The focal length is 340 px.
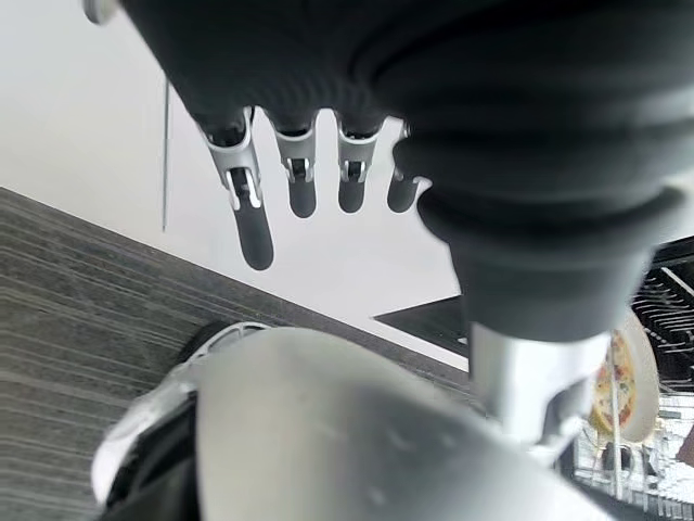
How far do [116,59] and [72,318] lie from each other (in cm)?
47.8

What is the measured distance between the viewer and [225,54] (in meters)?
0.065

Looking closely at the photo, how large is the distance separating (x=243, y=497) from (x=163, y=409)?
0.357 ft

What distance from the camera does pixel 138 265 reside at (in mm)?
624

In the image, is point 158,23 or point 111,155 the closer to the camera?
point 158,23

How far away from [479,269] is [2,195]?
0.787m

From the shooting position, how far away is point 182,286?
65.0 centimetres

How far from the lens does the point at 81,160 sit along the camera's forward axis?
0.415 m

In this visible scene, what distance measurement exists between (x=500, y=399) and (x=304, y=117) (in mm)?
110

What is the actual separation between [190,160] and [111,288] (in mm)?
376

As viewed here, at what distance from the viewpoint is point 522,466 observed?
6.7 centimetres

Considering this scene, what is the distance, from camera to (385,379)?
0.320 feet

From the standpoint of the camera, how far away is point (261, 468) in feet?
0.230

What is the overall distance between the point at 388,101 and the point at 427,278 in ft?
1.402

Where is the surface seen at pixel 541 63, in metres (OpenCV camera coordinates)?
(0.023, -0.027, 0.041)

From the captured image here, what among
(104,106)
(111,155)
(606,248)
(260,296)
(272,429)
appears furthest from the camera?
(260,296)

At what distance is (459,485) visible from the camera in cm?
6.9

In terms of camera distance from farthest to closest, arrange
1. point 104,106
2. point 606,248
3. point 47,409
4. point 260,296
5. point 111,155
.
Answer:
1. point 260,296
2. point 47,409
3. point 111,155
4. point 104,106
5. point 606,248

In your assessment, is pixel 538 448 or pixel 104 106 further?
pixel 104 106

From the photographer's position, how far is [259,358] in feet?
0.337

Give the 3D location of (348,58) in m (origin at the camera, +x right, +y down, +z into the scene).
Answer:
(-0.001, -0.038, 0.058)

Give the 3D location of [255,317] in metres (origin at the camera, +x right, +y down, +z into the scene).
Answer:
(-0.202, 0.080, 0.699)

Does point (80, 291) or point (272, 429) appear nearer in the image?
point (272, 429)
